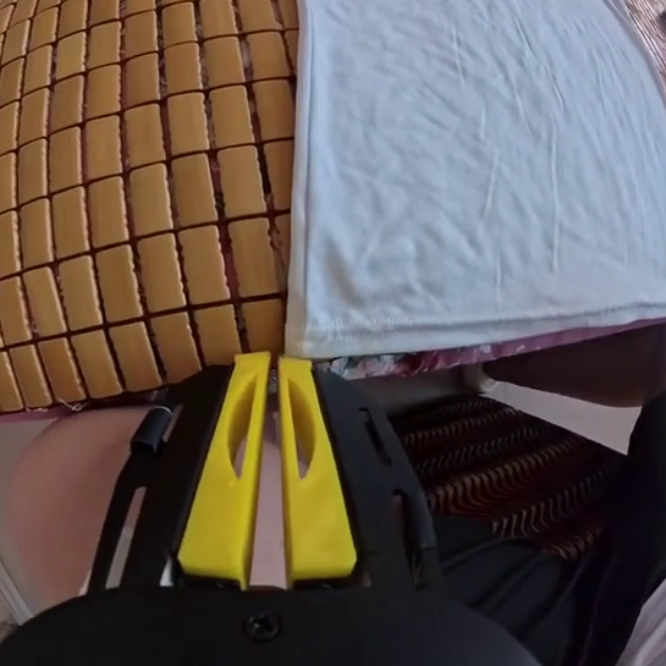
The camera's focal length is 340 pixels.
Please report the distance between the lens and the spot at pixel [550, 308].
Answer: 23.1 centimetres.
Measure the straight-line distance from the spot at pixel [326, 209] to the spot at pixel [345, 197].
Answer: 1.4 centimetres.
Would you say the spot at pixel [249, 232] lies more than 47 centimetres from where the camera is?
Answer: No.
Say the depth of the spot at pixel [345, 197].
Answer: 19.3 centimetres.
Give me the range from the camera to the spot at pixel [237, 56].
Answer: 18.1 centimetres.
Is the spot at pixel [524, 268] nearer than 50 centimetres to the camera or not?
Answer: Yes.
